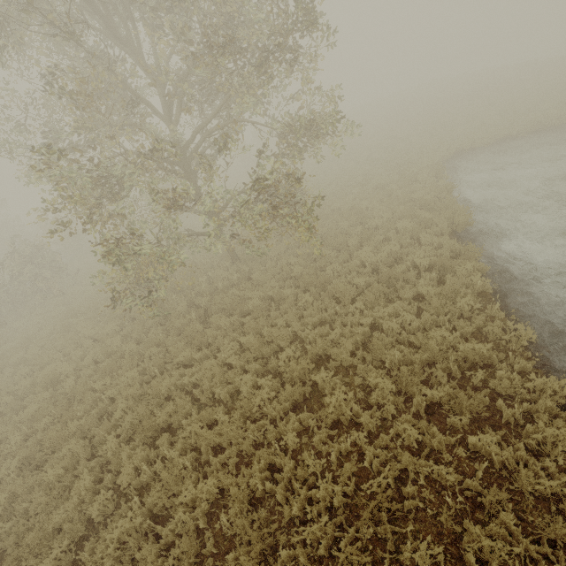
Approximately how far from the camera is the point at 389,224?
11.7 metres

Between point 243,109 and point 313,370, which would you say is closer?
point 313,370

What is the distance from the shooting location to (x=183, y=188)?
818 cm

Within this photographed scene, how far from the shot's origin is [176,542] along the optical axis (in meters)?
4.97

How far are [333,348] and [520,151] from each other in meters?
15.8

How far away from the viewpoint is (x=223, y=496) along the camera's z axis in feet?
19.0

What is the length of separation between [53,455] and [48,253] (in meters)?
16.1

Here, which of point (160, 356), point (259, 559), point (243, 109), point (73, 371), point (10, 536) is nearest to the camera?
point (259, 559)

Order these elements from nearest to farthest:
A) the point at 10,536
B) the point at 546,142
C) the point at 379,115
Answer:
the point at 10,536, the point at 546,142, the point at 379,115

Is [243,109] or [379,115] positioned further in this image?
[379,115]

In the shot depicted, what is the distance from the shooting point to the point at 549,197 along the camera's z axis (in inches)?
430

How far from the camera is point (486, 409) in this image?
18.2ft

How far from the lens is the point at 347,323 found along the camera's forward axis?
8.48 m

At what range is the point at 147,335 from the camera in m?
11.6

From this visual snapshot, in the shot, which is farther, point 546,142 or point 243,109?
point 546,142

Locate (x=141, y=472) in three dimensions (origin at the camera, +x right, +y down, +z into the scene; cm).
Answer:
(-340, 454, 678)

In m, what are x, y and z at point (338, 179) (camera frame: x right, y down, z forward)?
(3.59, -6.68, 18.36)

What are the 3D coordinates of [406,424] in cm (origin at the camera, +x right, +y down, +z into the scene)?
(242, 277, 556)

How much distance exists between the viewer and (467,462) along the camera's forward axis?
4980 mm

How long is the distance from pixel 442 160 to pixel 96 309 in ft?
69.2
